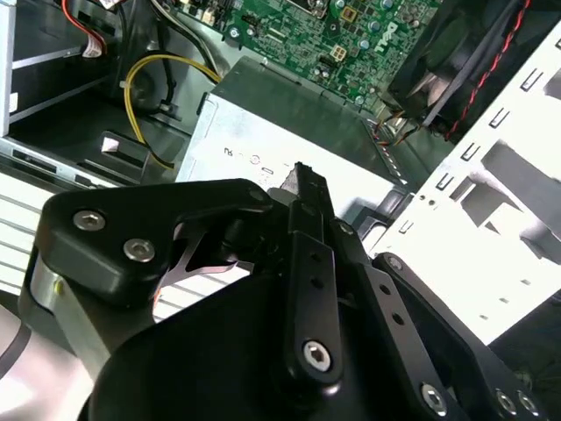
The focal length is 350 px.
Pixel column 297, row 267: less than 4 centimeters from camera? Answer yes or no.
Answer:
No
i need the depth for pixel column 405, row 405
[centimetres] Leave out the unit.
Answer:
6.4
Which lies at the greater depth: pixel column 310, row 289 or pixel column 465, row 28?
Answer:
pixel column 465, row 28
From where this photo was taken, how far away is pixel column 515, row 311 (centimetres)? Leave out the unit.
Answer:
50.0
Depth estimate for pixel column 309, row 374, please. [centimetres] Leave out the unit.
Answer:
6.0
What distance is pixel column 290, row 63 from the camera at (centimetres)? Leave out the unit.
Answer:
32.2
